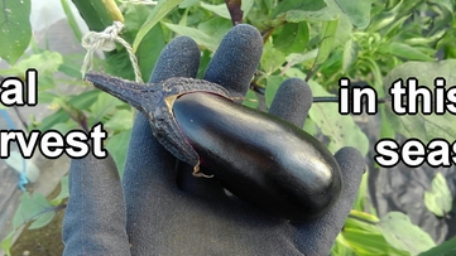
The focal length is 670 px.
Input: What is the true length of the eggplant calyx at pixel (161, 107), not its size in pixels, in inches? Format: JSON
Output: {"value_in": 2.9}
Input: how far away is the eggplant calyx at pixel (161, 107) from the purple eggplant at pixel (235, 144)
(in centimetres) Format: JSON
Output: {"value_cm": 3.8}
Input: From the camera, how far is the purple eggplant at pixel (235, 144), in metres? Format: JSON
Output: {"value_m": 0.312}
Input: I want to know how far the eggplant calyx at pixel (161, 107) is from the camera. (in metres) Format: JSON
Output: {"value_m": 0.310}
